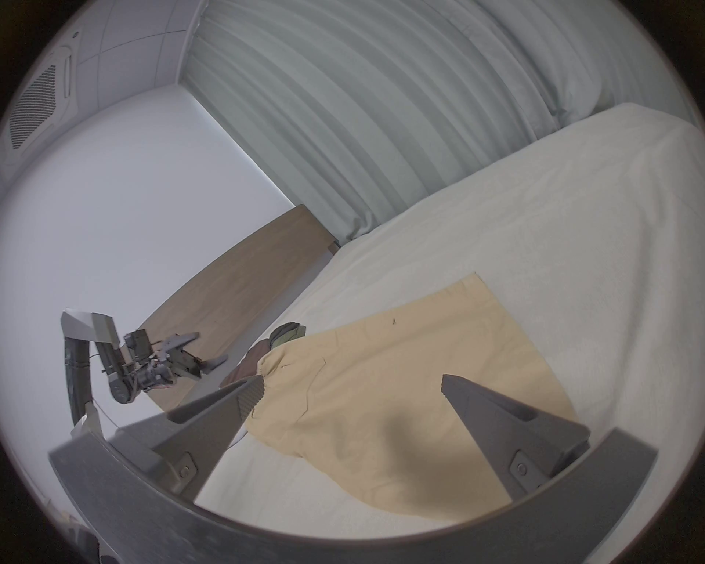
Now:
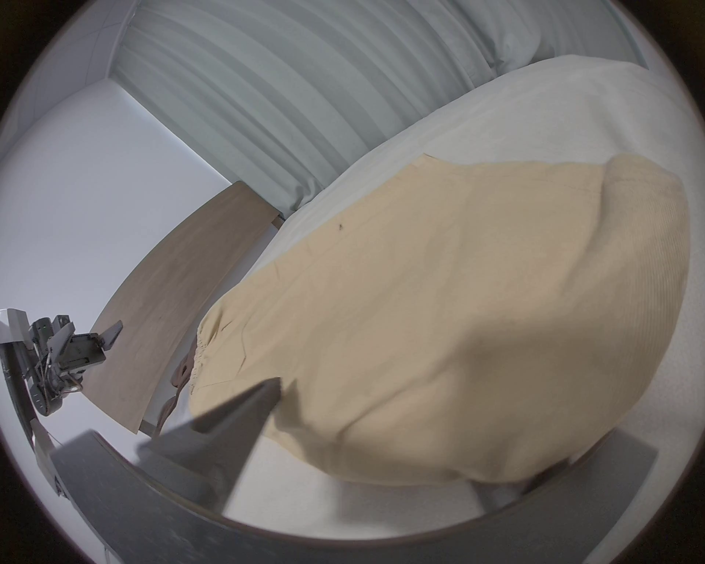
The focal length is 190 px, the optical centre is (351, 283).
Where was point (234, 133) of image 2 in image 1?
[300, 161]
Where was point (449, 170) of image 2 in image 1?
[489, 306]
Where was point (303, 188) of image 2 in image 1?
[360, 220]
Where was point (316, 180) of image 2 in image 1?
[373, 214]
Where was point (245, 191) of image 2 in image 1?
[306, 215]
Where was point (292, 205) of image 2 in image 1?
[348, 234]
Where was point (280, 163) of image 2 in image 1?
[341, 194]
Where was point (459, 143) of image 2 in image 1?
[510, 254]
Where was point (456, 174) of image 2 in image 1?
[492, 318]
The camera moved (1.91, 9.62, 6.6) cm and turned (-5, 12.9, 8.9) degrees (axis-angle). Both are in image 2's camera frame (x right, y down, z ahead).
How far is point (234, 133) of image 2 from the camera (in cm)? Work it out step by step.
Same point in image 1: (300, 161)
Lens distortion: too large to triangulate
Estimated depth ≈ 86.1 cm
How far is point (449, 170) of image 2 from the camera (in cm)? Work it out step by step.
Same point in image 1: (489, 306)
Lens distortion: too large to triangulate
Estimated depth ≈ 15.4 cm
